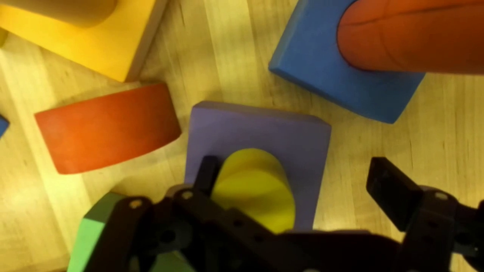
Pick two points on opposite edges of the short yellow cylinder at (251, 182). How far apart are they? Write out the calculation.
Real span ~ 3.8 cm
Edge pixels: (221, 168), (294, 204)
Apparent span = sqrt((294 - 221)**2 + (204 - 168)**2) = 81 px
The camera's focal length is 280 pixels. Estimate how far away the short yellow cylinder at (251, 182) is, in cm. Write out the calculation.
Depth = focal length * real span / apparent span = 280 * 3.8 / 81 = 13.1 cm
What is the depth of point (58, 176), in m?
0.192
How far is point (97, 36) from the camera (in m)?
0.150
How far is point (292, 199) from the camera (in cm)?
12.4
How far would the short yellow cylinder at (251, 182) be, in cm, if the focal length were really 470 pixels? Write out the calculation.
Depth = focal length * real span / apparent span = 470 * 3.8 / 81 = 22.0 cm
